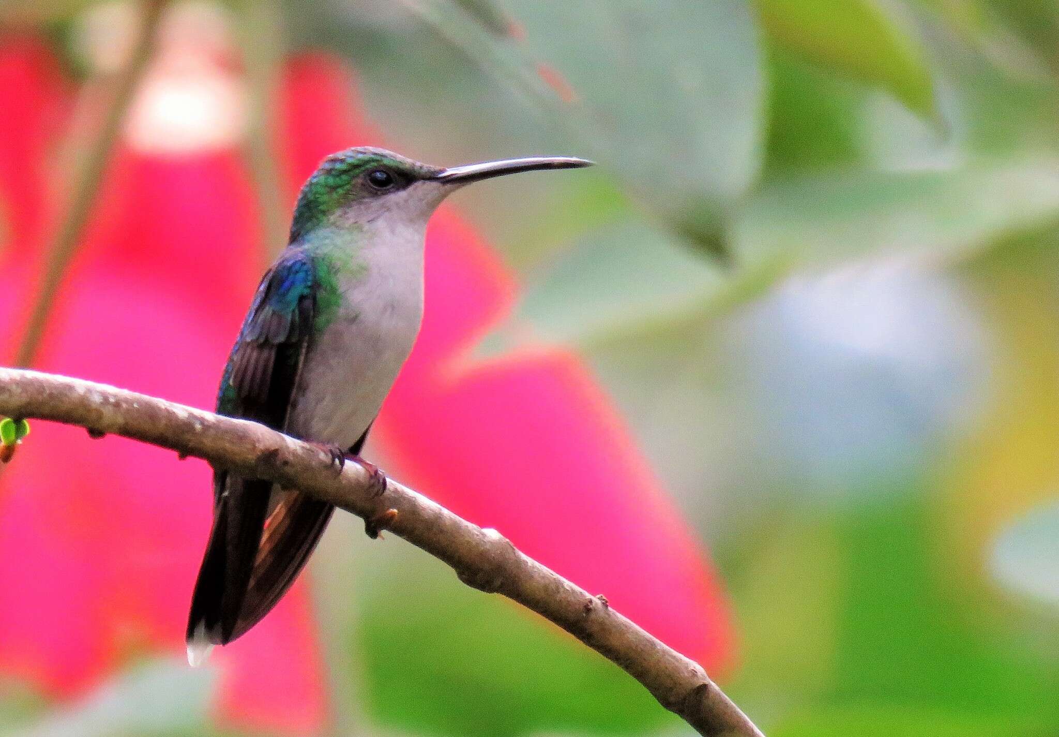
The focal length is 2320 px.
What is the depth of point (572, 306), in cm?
37.2
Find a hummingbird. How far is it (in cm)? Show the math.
Pixel: (322, 364)
Edges: (199, 661), (403, 156)
Apparent size = sqrt((403 - 199)^2 + (661 - 156)^2) = 545 px
Real size ≈ 8.8 cm
Distance = focal length * real size / apparent size = 2320 * 8.8 / 545 = 37.5 cm
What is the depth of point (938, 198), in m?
0.40
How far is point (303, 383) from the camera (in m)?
0.38
